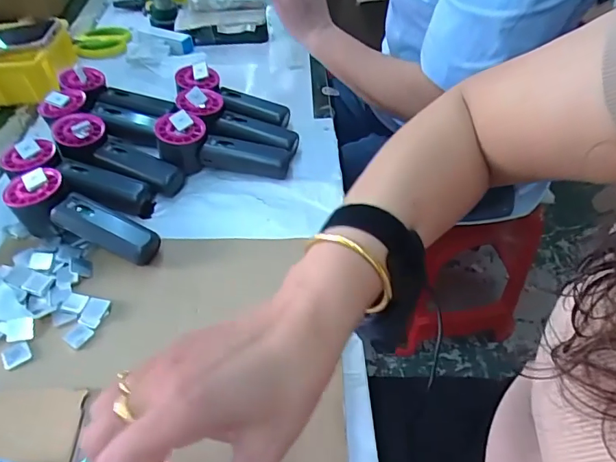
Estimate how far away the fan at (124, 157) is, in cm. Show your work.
Endpoints: (52, 125), (184, 178)
Real size ≈ 16.4 cm
Size in pixels = √((184 - 52)² + (178 - 125)²) = 142 px
Focal length ≈ 470 px
Distance from the camera = focal length × real size / size in pixels = 470 × 16.4 / 142 = 54.3 cm
